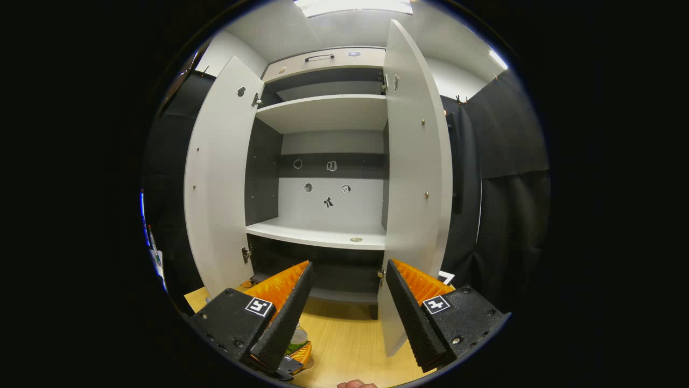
Query: Give an estimate of the distance between the surface at (252, 103) and the surface at (475, 178). No need to be exact.
Result: approximately 1380 mm
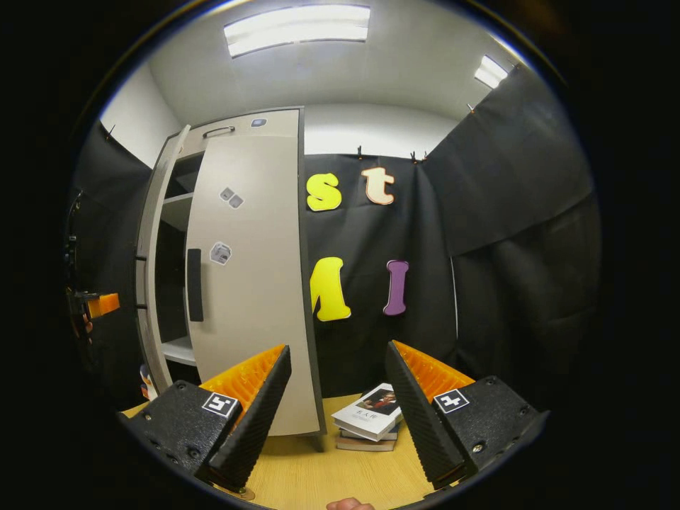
Query: Give an estimate of the distance between the tall grey cabinet at (176, 234) and the surface at (368, 329). No need to be exact.
Result: approximately 1041 mm
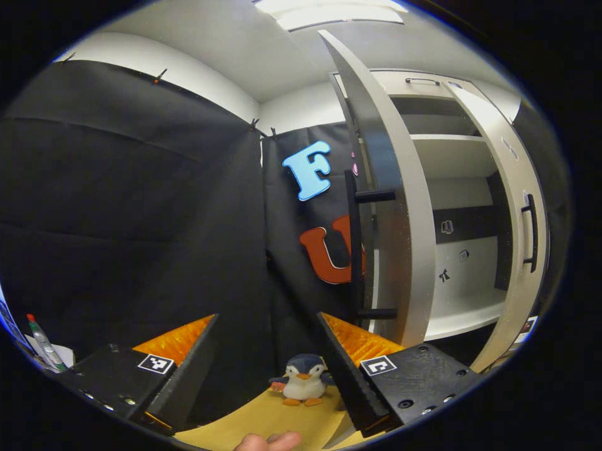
Query: Give an estimate of the distance between the penguin plush at (304, 379) and the surface at (227, 241). No need to be exact.
Result: approximately 557 mm
